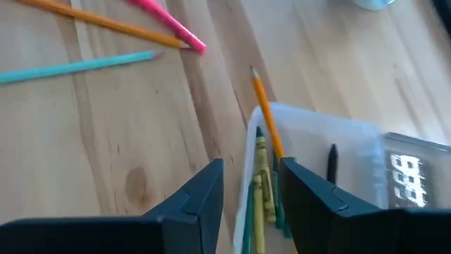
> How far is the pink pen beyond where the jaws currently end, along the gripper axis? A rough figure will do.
166 mm
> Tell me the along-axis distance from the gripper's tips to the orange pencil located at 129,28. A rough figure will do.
146 mm
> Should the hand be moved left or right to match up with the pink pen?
left
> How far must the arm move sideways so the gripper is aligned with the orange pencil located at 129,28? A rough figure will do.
107 mm left
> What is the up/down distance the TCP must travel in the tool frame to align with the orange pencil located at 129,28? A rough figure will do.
68 mm up
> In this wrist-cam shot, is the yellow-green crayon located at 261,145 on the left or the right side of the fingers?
right
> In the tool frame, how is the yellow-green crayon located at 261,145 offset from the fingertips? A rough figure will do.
22 mm right, 40 mm down, 109 mm forward
